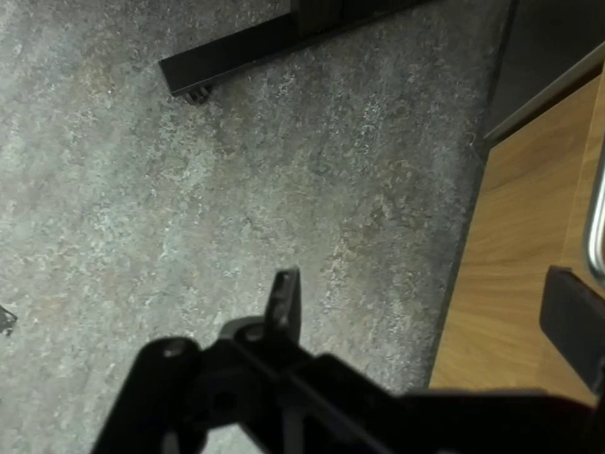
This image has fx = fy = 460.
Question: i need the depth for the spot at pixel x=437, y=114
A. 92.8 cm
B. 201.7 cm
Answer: A

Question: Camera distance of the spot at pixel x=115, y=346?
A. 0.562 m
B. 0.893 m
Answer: B

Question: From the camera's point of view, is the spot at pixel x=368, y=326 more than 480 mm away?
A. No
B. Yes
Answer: B

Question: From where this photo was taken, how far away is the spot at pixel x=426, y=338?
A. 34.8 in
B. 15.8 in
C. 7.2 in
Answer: A

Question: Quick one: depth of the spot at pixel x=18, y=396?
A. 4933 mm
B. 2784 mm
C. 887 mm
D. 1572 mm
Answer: C

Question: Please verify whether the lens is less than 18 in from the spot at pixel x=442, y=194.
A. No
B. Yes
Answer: A

